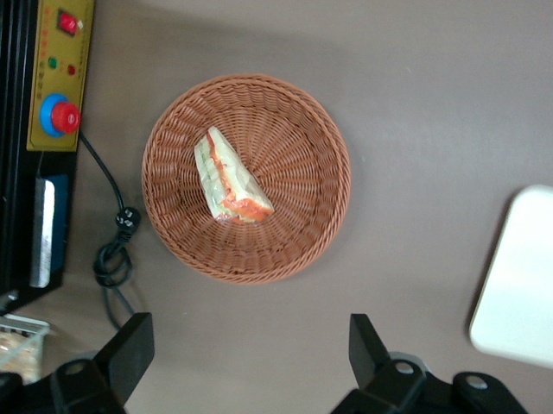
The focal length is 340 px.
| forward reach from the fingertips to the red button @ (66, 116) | 30.6 cm |
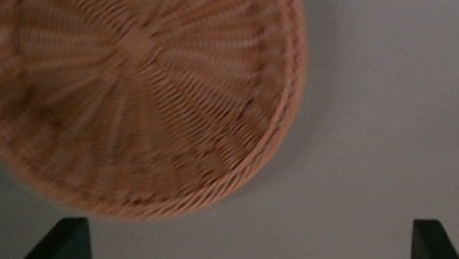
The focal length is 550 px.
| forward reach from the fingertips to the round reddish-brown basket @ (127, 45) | 32.3 cm |
